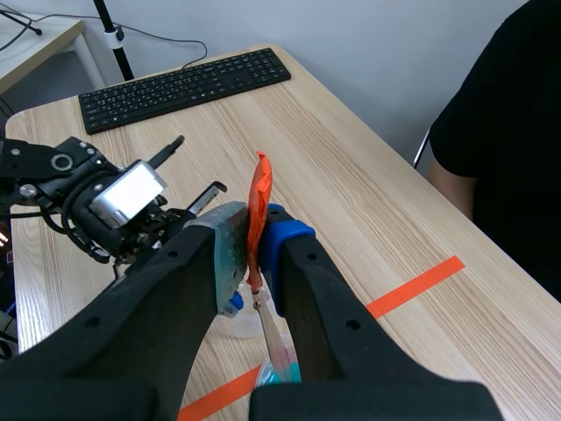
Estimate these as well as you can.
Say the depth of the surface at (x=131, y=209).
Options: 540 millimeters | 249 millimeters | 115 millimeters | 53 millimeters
249 millimeters
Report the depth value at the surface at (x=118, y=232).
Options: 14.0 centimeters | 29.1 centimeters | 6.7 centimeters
29.1 centimeters
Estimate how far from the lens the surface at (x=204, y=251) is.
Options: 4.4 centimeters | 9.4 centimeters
9.4 centimeters
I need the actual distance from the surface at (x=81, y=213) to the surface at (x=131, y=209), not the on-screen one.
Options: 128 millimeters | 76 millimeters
76 millimeters
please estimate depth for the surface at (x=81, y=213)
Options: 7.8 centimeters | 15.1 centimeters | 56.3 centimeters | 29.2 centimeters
29.2 centimeters
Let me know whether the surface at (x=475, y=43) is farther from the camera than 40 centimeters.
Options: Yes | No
Yes
